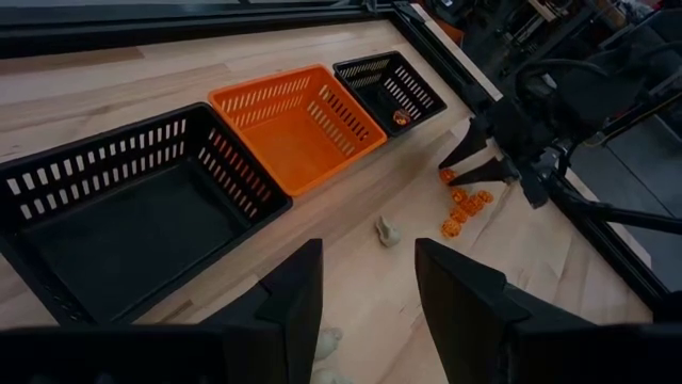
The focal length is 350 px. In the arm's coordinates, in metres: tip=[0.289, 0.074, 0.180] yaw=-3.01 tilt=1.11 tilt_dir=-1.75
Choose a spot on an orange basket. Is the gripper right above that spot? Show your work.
Orange basket: at (293, 123)
Spot straight below the gripper: (217, 368)
Offset right in the picture ≈ 0.025 m
Offset up in the picture ≈ 0.256 m
Picture right, in the arm's axes = (cos(yaw), sin(yaw)) = (cos(-3.01), sin(-3.01)) = (-0.991, -0.131)
Picture up, in the arm's axes = (-sin(yaw), cos(yaw)) = (0.131, -0.991)
Move = offset right × picture right + offset up × picture up = 0.025 × (-0.991, -0.131) + 0.256 × (0.131, -0.991) = (0.009, -0.257) m
Goal = tip + move = (0.289, 0.074) + (0.009, -0.257) = (0.298, -0.183) m
Distance to move = √(0.009² + (-0.257)²) = 0.257 m
Lined up (within 0.02 m)? 0.257 ≥ 0.02, so no
